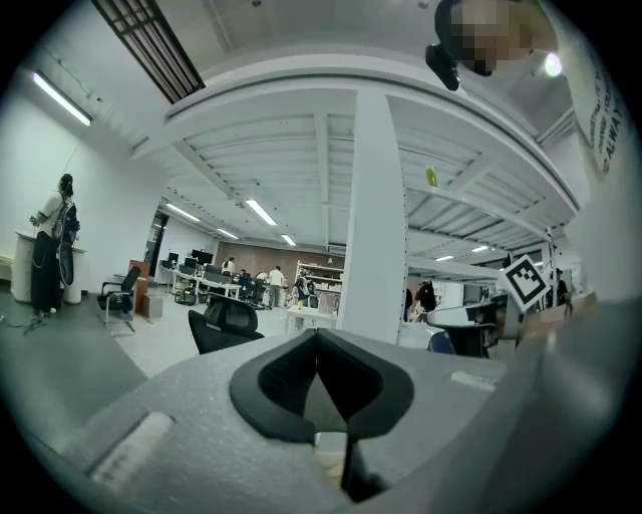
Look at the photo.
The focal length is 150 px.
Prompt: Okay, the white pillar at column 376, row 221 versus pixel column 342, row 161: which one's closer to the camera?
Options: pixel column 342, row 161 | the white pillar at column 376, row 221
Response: the white pillar at column 376, row 221

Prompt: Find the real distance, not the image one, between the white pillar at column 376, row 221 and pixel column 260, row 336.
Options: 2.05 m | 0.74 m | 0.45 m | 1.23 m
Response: 0.74 m

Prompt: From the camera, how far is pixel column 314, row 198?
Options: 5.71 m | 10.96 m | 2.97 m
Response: 2.97 m

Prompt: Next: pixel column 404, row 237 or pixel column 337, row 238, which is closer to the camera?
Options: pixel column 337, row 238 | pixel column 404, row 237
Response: pixel column 404, row 237

